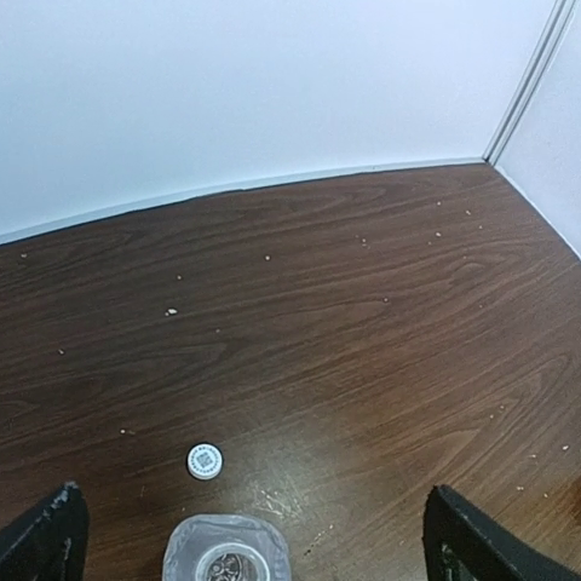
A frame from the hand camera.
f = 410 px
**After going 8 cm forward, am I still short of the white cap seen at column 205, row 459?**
yes

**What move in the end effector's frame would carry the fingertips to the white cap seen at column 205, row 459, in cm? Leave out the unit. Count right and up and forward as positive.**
(-4.3, -17.5, 18.6)

